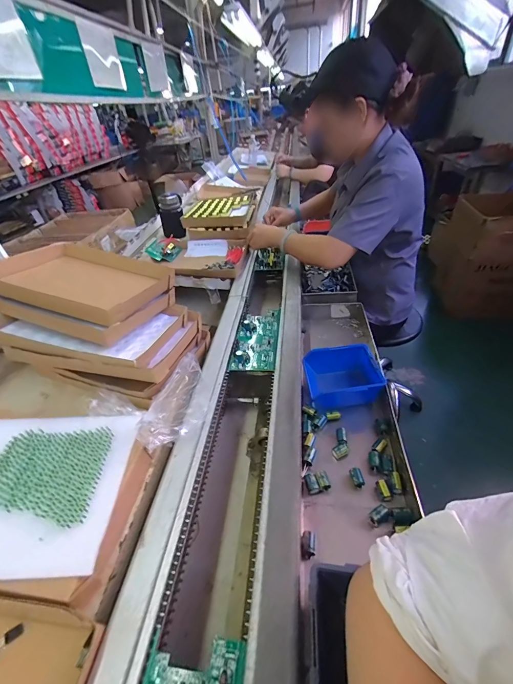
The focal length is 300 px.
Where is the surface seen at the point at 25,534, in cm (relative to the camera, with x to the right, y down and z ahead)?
(-27.9, 23.3, 36.5)

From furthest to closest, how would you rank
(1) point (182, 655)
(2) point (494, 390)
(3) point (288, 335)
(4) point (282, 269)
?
(2) point (494, 390)
(4) point (282, 269)
(3) point (288, 335)
(1) point (182, 655)

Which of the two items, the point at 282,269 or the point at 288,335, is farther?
the point at 282,269

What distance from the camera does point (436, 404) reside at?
1493mm

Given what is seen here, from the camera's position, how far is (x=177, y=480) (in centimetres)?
43.6

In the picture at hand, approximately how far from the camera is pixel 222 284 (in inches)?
37.89

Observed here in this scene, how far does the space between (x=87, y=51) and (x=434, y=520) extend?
2.080 m

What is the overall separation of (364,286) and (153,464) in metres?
0.804

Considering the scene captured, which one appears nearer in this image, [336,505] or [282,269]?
[336,505]

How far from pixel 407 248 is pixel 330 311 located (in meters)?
0.359

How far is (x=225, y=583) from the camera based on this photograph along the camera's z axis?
43.8 cm

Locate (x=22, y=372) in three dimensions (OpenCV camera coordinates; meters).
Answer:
(-0.504, 0.067, 0.651)

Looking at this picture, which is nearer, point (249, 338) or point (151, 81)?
point (249, 338)

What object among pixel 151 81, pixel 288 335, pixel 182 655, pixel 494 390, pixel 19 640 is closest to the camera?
pixel 19 640

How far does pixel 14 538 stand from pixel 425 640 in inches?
17.18

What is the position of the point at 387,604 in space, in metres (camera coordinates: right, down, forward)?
(0.104, 0.208, 0.239)

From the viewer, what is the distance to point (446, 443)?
1.328 m

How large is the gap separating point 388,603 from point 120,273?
0.754 meters

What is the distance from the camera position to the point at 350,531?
42.0 centimetres

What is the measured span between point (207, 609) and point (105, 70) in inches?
83.59

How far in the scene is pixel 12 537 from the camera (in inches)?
14.27

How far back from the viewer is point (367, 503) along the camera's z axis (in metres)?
0.442

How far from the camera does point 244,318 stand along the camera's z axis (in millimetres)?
759
